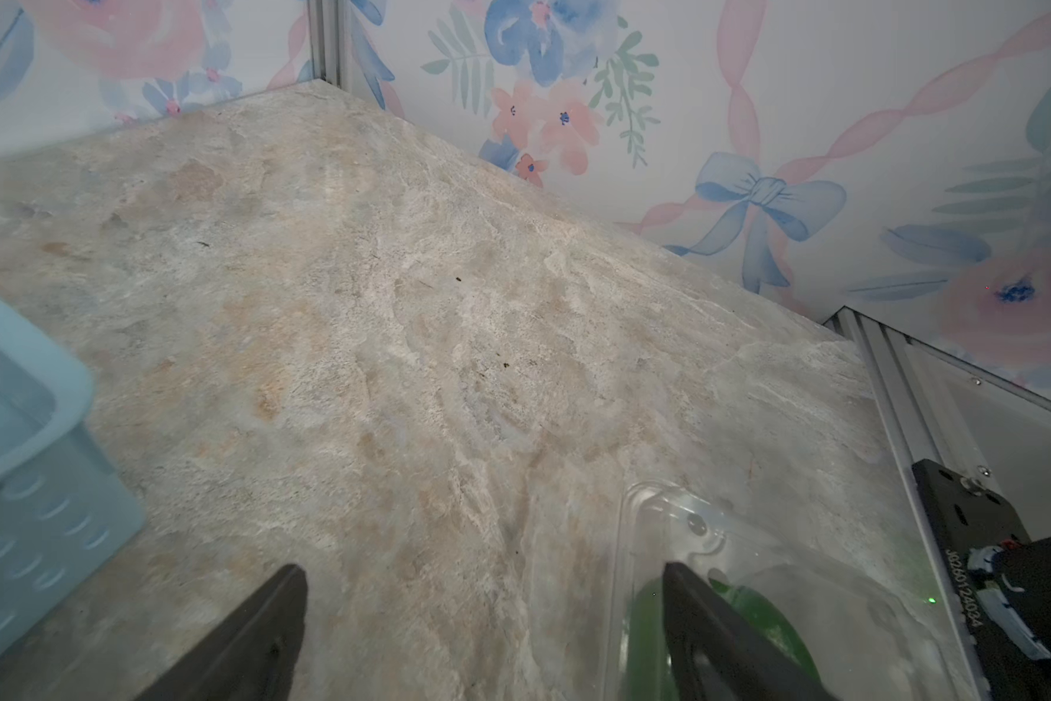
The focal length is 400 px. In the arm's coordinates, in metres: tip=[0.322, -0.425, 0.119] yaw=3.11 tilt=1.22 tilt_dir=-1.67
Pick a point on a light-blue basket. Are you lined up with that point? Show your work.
Light-blue basket: pixel (32, 507)
Spot straight below the gripper: (435, 653)
Error right in the picture ≈ -0.135 m
Error up in the picture ≈ 0.022 m
Picture right, in the arm's axes = (cos(yaw), sin(yaw)) = (cos(3.11), sin(3.11)) = (-1.000, 0.032)
Picture up, in the arm's axes = (-sin(yaw), cos(yaw)) = (-0.032, -1.000)
Move = error right × picture right + error up × picture up = -0.135 × (-1.000, 0.032) + 0.022 × (-0.032, -1.000) = (0.134, -0.026) m
Target = tip + move = (0.322, -0.425) + (0.134, -0.026) = (0.456, -0.451) m
Distance to move = √(0.134² + (-0.026)²) = 0.136 m
Lined up (within 0.02 m)? 0.136 ≥ 0.02, so no
